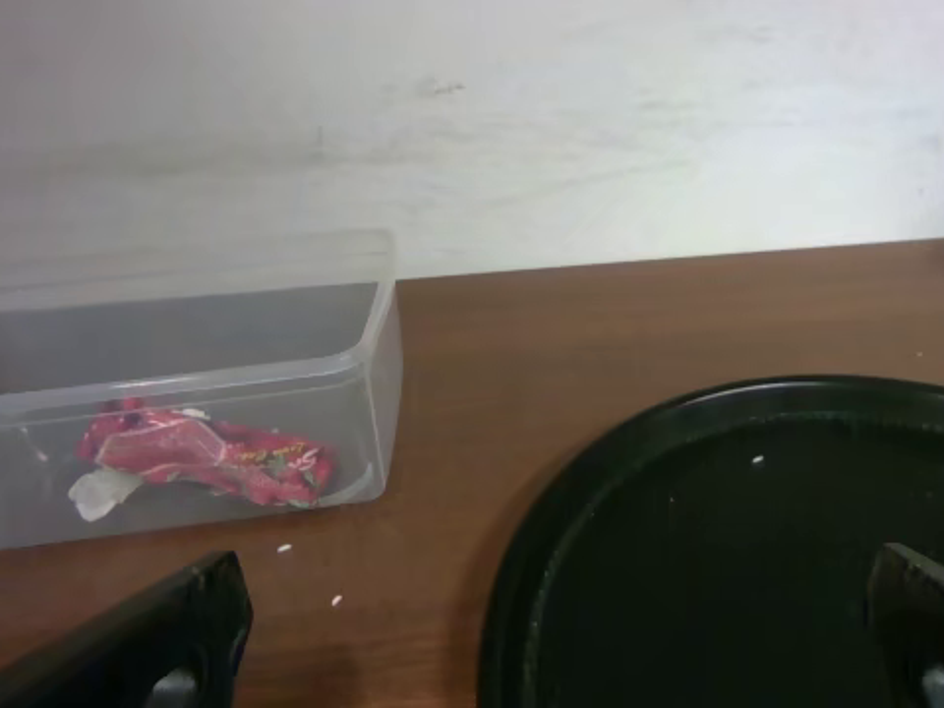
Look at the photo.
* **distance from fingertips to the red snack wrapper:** 28.3 cm.
